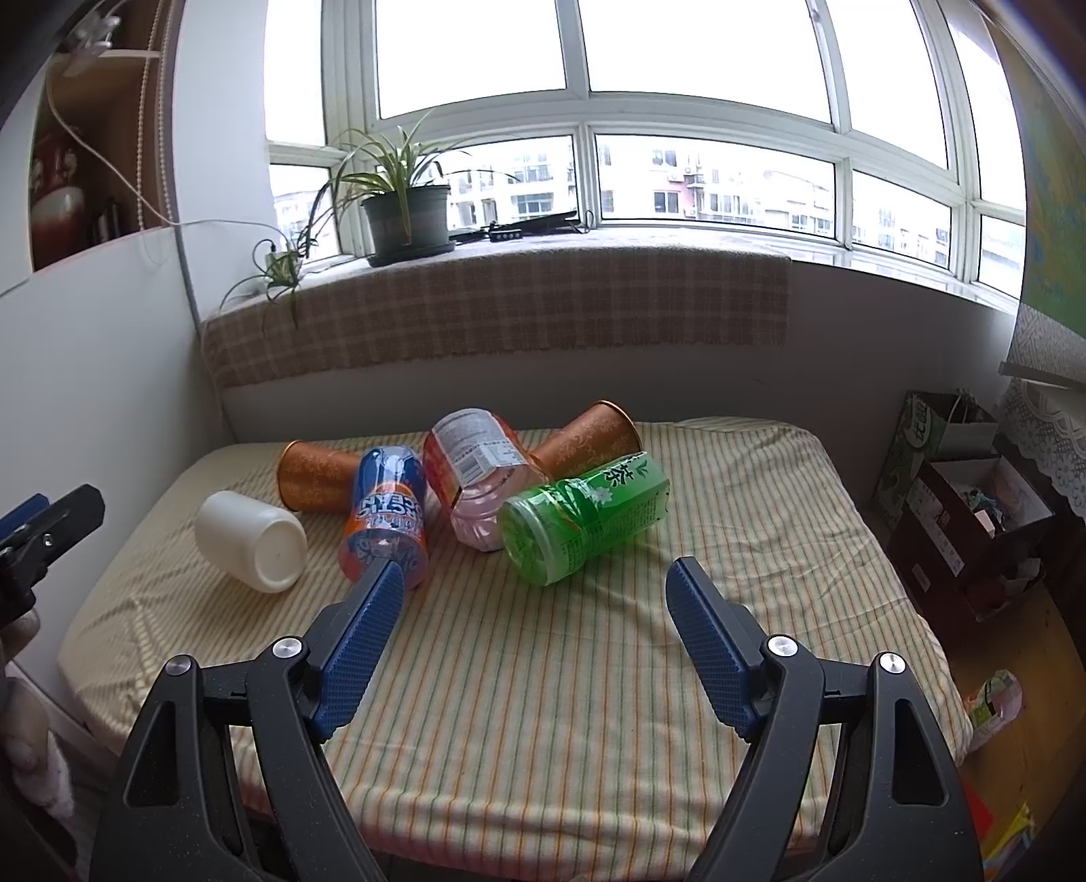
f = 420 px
(1) I'm curious how long the green bottle is.
Solution: ~12.7cm
(2) Teleop here, how wide is the green bottle so I can set the jaws?
Solution: ~5.5cm
(3) What is the depth value of the green bottle?
Solution: ~25.9cm
